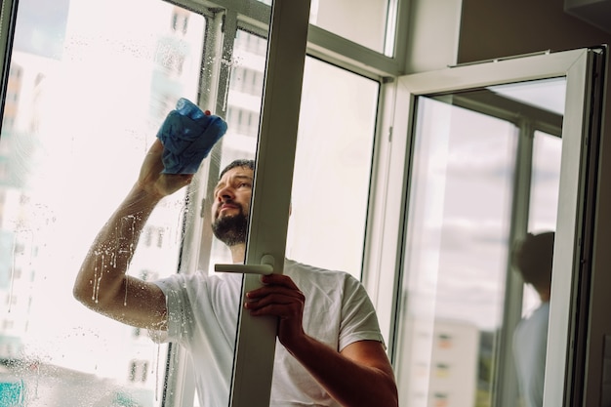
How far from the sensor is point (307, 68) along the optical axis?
2.50 meters

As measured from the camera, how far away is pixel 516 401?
2256 millimetres

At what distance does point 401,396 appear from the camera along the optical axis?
255 centimetres

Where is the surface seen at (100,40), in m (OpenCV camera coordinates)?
(-0.39, -0.31, 1.37)

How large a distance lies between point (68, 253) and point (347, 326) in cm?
76

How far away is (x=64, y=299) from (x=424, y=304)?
1491 millimetres

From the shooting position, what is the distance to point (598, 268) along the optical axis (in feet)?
9.06

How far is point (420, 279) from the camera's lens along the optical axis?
257 cm

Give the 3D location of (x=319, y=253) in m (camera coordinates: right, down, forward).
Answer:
(0.05, 0.18, 2.56)

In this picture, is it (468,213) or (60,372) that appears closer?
(60,372)

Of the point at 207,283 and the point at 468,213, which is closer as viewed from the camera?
the point at 207,283

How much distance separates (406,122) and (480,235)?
19.3 inches

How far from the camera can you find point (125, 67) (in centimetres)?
139

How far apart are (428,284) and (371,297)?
9.0 inches

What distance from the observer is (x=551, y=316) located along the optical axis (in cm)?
210

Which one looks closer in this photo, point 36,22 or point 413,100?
point 36,22

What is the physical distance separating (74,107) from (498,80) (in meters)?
1.45

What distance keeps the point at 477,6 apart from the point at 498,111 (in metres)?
0.44

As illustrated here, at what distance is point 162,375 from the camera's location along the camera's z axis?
144cm

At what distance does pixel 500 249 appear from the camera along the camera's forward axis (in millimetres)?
2379

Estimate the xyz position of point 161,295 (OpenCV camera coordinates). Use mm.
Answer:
(-288, 184, 1449)
